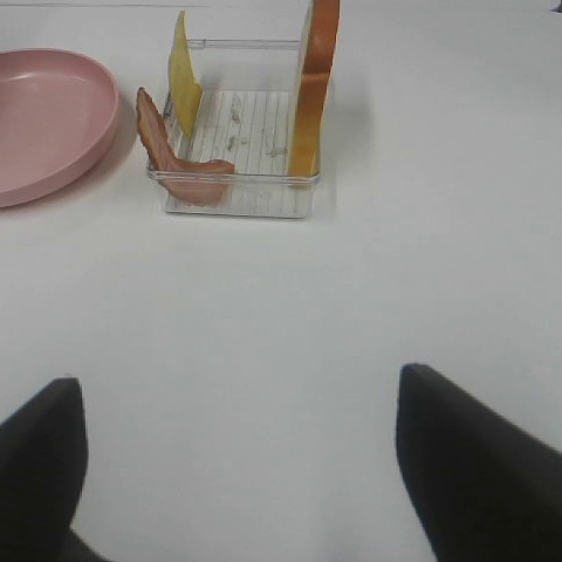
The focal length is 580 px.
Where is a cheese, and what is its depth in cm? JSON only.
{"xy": [186, 90], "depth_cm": 54.0}
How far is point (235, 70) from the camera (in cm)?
57.2
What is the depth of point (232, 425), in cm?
36.3
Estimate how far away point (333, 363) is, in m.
0.387
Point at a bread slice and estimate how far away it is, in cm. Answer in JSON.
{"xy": [321, 24], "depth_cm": 41.5}
